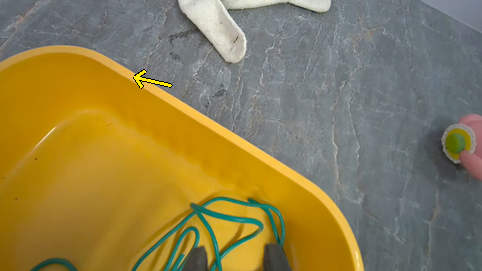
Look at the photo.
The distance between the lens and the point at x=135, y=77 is 6 inches.
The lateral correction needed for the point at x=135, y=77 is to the left.
